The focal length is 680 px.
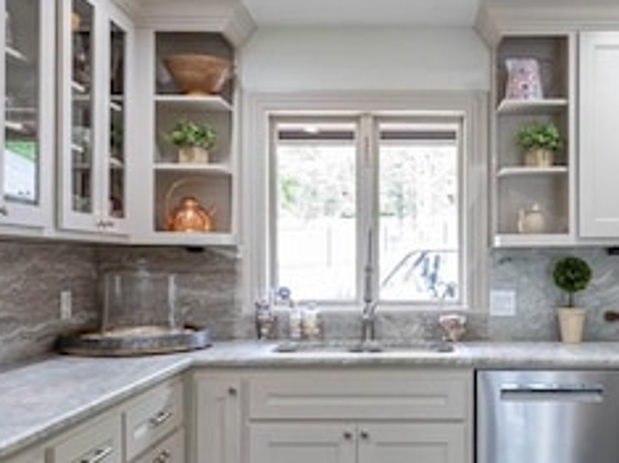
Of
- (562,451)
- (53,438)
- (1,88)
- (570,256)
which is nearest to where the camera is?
(53,438)

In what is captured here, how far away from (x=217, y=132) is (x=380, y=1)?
101 centimetres

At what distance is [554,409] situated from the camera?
8.56 ft

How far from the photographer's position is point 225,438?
281 centimetres

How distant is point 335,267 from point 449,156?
2.61 feet

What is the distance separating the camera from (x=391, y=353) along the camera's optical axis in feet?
9.01

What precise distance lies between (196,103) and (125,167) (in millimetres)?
450

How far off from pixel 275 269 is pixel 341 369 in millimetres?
852

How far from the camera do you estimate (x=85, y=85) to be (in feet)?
9.13

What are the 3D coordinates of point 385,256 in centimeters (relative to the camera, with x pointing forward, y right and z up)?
(339, 41, -13)

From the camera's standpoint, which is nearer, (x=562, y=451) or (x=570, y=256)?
(x=562, y=451)

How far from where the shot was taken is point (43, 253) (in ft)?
9.80

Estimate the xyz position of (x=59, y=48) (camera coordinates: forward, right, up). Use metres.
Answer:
(2.53, -0.82, 0.62)

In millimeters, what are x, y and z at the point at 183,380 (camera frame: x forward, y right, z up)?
(2807, -468, -592)

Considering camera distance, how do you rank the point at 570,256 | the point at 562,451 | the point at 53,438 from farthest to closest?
the point at 570,256 → the point at 562,451 → the point at 53,438

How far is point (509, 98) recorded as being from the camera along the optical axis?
3.05 m

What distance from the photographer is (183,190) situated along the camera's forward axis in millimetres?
3430

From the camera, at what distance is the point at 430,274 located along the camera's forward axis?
336 centimetres

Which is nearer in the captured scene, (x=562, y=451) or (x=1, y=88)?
(x=1, y=88)

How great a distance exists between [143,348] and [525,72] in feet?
6.75

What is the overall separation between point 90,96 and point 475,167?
1708mm

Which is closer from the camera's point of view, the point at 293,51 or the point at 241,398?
the point at 241,398

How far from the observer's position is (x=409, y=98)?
3318 millimetres
